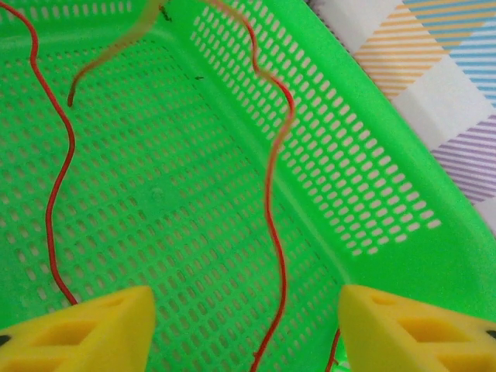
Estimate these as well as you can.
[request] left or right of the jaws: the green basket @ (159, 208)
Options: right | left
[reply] left
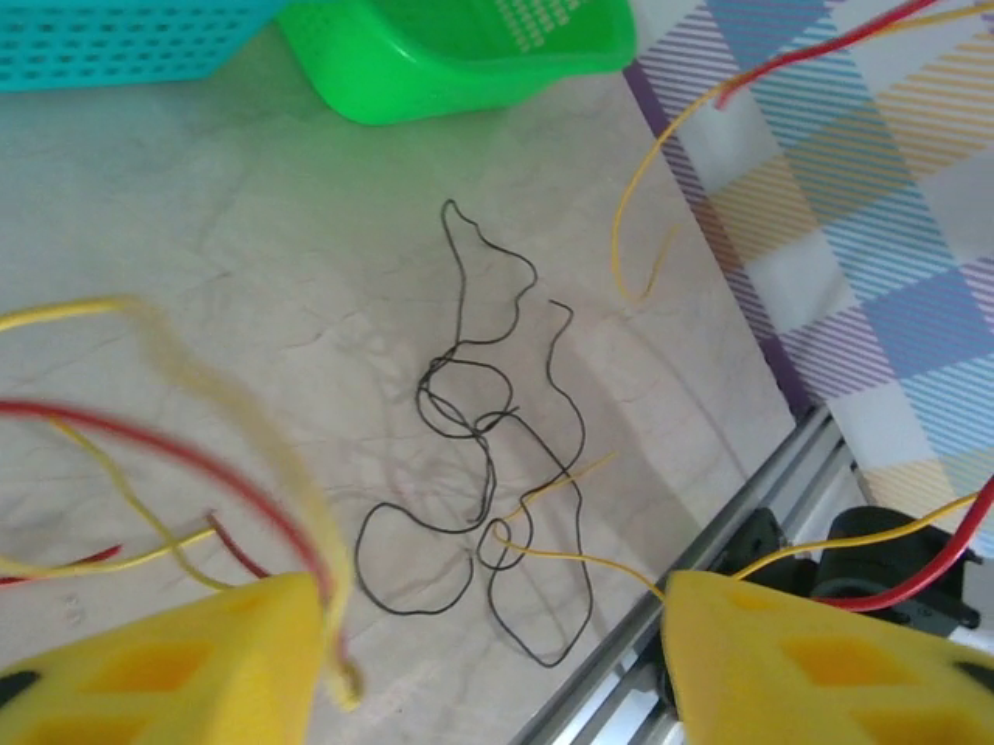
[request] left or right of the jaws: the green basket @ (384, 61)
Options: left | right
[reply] left
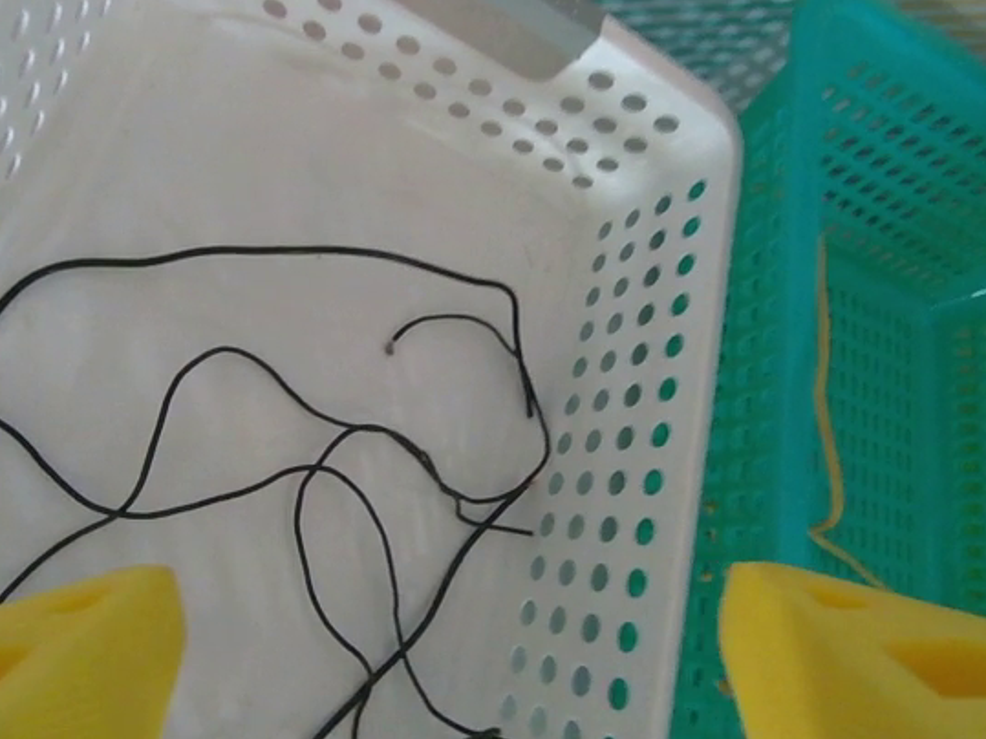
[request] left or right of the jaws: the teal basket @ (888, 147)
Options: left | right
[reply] right
